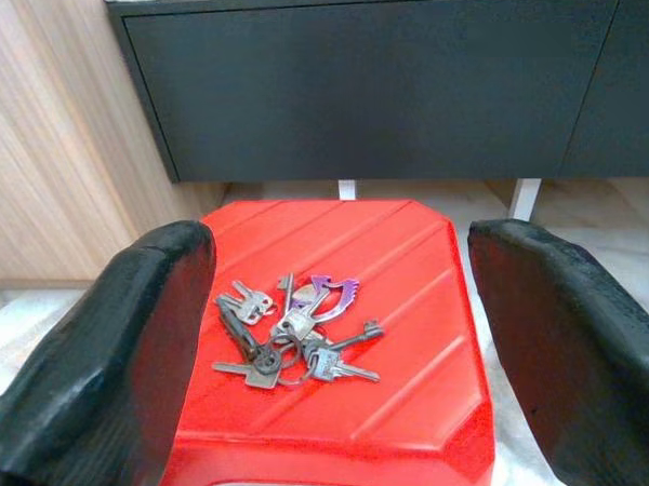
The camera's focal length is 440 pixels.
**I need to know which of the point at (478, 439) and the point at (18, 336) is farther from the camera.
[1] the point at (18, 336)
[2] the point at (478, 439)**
[1] the point at (18, 336)

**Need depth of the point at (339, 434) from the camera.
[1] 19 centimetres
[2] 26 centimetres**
[2] 26 centimetres

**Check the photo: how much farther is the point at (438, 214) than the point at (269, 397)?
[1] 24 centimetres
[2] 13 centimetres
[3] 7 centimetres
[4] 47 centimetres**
[2] 13 centimetres

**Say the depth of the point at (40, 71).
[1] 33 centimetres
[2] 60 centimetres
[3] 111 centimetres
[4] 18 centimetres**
[2] 60 centimetres

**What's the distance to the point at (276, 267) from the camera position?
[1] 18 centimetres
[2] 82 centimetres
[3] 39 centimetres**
[3] 39 centimetres

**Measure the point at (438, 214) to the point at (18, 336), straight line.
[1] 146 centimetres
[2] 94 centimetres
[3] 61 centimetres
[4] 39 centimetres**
[2] 94 centimetres

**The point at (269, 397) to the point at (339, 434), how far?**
5 centimetres

